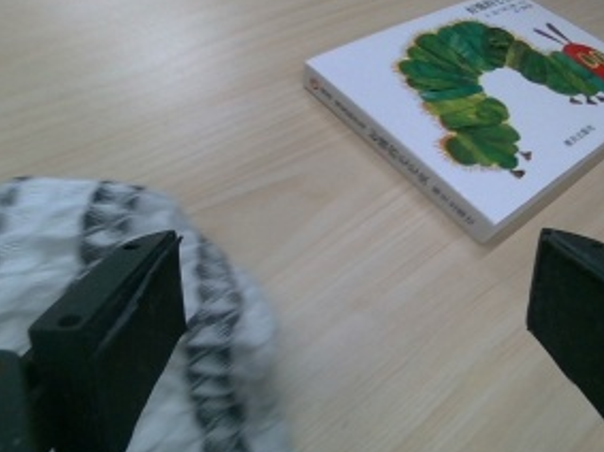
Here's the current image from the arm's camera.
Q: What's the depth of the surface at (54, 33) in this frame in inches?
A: approx. 10.3 inches
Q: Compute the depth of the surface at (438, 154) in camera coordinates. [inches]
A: approx. 8.2 inches
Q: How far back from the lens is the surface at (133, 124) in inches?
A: approx. 8.8 inches
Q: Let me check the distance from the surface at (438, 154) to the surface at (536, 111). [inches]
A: approx. 2.8 inches
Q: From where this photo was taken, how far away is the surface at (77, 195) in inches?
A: approx. 5.4 inches
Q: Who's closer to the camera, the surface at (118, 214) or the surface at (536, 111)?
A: the surface at (118, 214)
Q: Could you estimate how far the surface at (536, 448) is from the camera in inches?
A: approx. 6.0 inches
